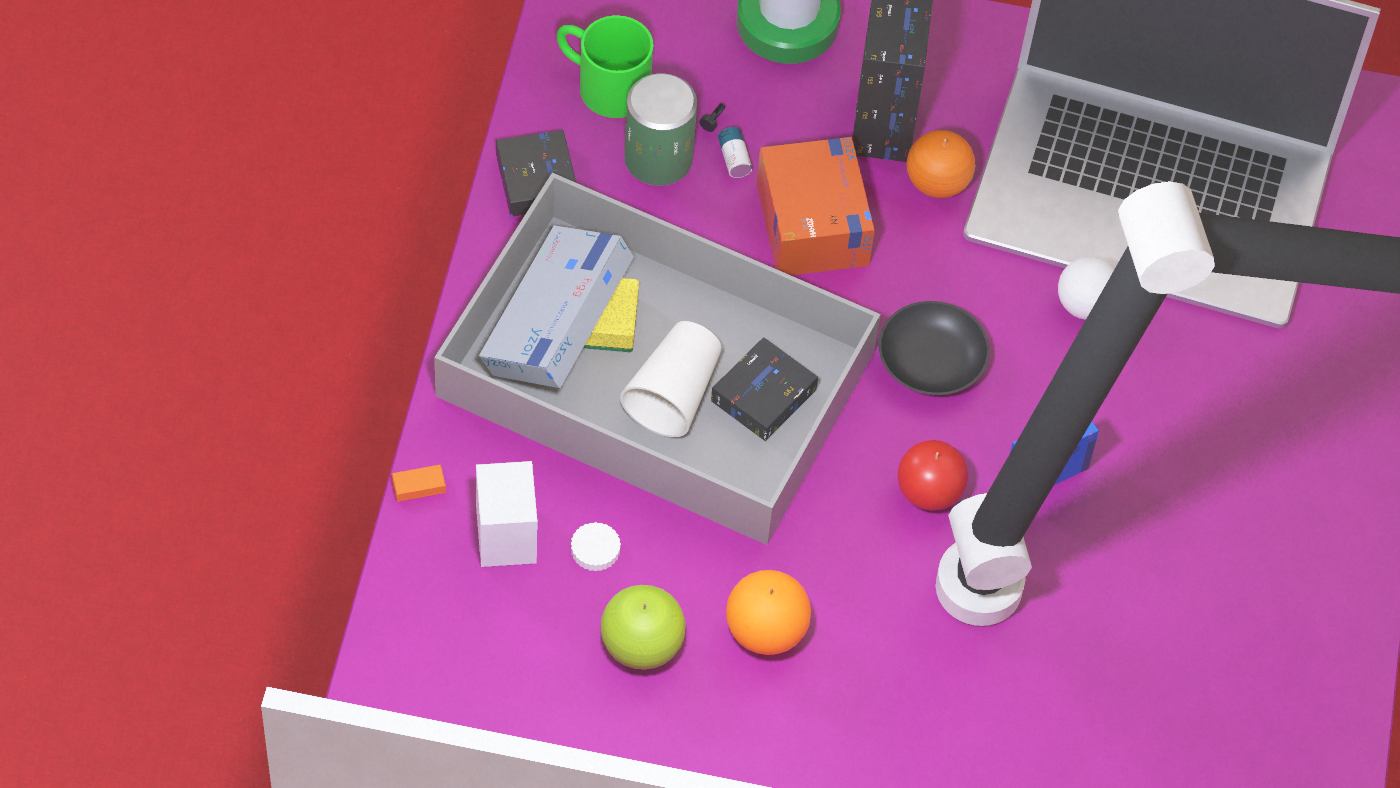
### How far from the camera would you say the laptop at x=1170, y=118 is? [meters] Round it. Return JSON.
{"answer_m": 3.9}

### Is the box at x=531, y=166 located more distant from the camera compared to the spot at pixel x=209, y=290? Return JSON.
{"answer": false}

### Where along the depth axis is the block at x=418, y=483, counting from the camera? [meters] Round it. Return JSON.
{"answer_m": 3.6}

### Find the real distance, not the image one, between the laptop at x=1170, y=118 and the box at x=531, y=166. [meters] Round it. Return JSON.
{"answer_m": 0.7}

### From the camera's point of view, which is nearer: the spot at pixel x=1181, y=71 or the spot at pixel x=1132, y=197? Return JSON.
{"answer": "spot at pixel x=1132, y=197"}

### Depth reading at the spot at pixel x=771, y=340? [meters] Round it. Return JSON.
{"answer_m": 3.7}

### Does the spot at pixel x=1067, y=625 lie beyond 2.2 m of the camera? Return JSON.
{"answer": true}

